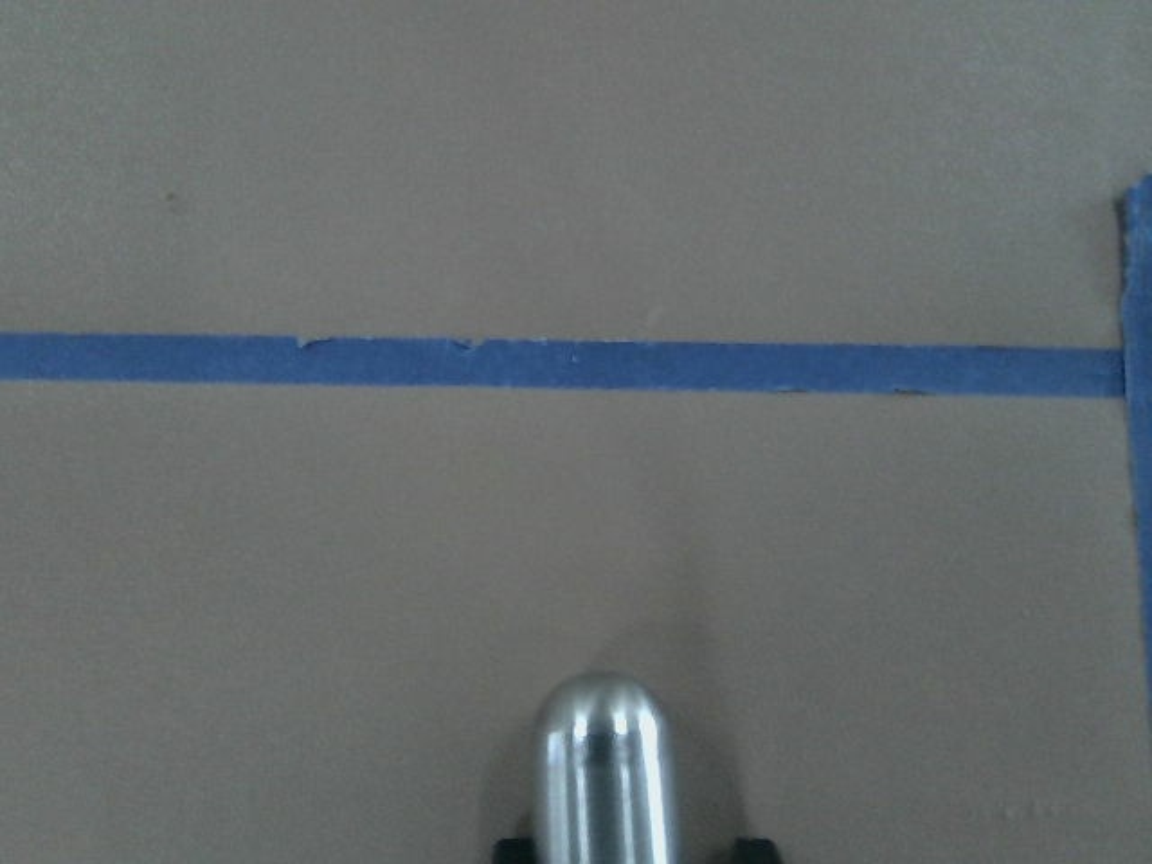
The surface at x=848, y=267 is 0 cm above the tabletop.
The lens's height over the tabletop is 16 cm.
